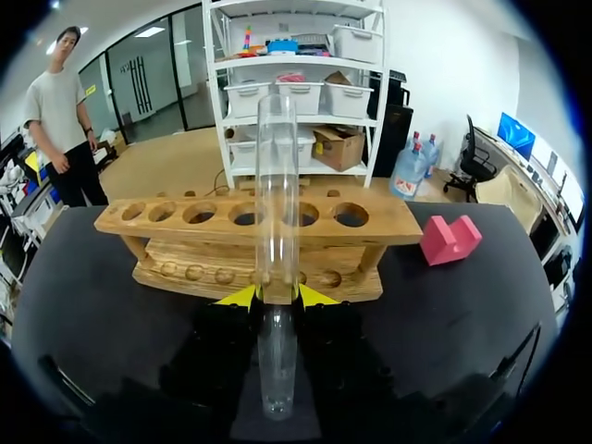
Query: What's the depth to the test tube at (x=277, y=185), in millimeters?
Result: roughly 93 millimeters
Query: How far from the camera would you say the point at (x=446, y=237) is, in millimeters?
Result: roughly 149 millimeters
Query: Which sits further from the lens, the point at (x=326, y=123) or the point at (x=172, y=244)?
Result: the point at (x=326, y=123)
Query: Does the point at (x=213, y=293) or the point at (x=316, y=72) sit farther from the camera?
Result: the point at (x=316, y=72)
Query: Estimate the distance between the camera and the point at (x=142, y=342). Give it in millimeters.
Result: roughly 114 millimeters
Query: how far is it the point at (x=326, y=123) to the point at (x=172, y=244)
Give it in millimeters.
Result: roughly 1572 millimeters
Query: What's the range from the camera to the point at (x=435, y=209), in millimeters?
Result: roughly 239 millimeters
Query: Find the distance between the point at (x=446, y=237) and the test tube at (x=277, y=185). Give it in millimeters.
Result: roughly 184 millimeters
